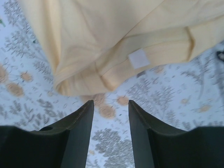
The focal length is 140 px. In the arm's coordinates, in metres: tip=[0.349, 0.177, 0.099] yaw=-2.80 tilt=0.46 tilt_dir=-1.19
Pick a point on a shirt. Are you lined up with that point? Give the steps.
Shirt: pixel (105, 46)
Spot straight below the gripper: (112, 78)
Error right in the picture ≈ -0.008 m
Error up in the picture ≈ 0.052 m
Picture right, in the arm's axes = (cos(yaw), sin(yaw)) = (cos(-2.80), sin(-2.80)) = (-0.942, -0.335)
Picture up, in the arm's axes = (-sin(yaw), cos(yaw)) = (0.335, -0.942)
Move = error right · picture right + error up · picture up = -0.008 · (-0.942, -0.335) + 0.052 · (0.335, -0.942) = (0.025, -0.046) m
New position = tip + move = (0.349, 0.177) + (0.025, -0.046) = (0.374, 0.131) m
Length of the move = √(0.025² + (-0.046)²) = 0.052 m
Lined up (within 0.02 m)? 0.052 ≥ 0.02, so no
